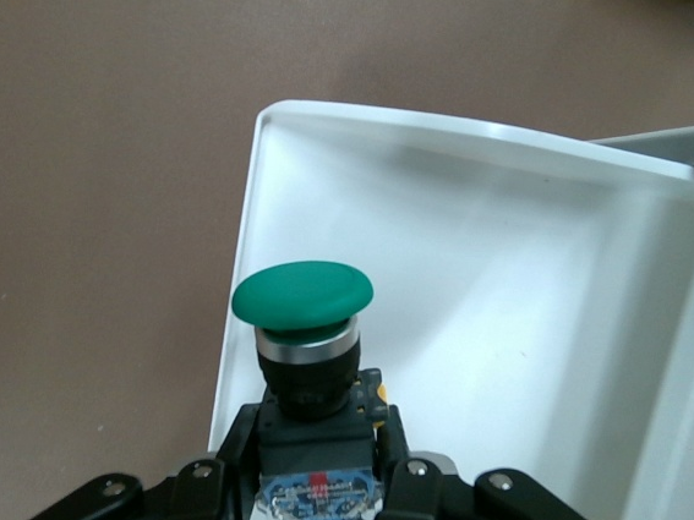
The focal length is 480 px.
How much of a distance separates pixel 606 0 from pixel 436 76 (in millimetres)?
112

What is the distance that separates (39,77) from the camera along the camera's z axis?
9.92 inches

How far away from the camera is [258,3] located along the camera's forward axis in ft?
0.841

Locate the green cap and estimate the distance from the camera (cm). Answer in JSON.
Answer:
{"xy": [301, 294], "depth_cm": 12.8}

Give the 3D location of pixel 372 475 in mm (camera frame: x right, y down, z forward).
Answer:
(7, 60, 132)

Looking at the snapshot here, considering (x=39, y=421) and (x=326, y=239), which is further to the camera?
(x=39, y=421)

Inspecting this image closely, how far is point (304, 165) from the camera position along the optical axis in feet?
0.619

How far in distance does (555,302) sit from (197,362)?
0.684 ft

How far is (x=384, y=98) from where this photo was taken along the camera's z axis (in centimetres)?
27.4

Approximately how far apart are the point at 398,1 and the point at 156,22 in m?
0.133

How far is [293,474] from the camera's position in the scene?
13.1cm

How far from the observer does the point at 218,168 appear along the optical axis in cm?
27.2

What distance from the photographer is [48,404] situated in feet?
0.946

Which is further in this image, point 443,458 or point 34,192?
point 34,192

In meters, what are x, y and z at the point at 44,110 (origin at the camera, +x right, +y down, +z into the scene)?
(-0.164, -0.081, 0.256)

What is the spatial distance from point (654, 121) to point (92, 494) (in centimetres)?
34.3

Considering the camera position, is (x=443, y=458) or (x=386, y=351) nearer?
(x=443, y=458)

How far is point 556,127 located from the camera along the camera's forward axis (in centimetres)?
28.8
